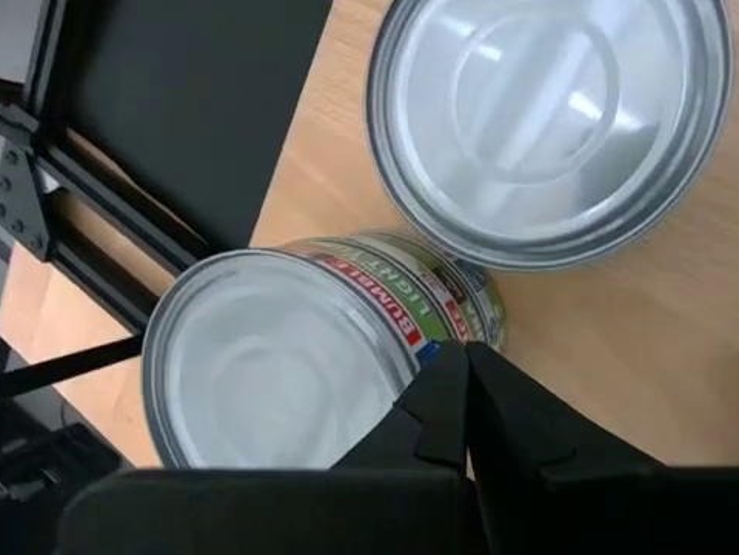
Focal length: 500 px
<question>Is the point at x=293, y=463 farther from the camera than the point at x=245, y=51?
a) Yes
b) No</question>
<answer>b) No</answer>
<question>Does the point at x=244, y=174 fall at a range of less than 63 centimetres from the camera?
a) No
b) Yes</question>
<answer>b) Yes</answer>
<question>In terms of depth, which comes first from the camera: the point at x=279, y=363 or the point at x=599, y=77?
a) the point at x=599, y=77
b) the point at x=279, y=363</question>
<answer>a) the point at x=599, y=77</answer>
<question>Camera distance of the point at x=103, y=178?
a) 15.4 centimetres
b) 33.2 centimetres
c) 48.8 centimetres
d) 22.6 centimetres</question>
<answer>b) 33.2 centimetres</answer>
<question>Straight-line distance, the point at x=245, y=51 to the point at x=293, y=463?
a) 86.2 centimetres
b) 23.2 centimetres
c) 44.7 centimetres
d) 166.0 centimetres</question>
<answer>b) 23.2 centimetres</answer>
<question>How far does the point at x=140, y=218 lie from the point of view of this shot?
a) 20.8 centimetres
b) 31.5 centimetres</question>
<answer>b) 31.5 centimetres</answer>
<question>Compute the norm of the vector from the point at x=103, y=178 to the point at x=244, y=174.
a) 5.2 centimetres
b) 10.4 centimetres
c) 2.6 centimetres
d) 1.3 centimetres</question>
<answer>b) 10.4 centimetres</answer>
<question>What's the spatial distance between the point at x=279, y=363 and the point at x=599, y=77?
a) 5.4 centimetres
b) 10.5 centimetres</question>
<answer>b) 10.5 centimetres</answer>
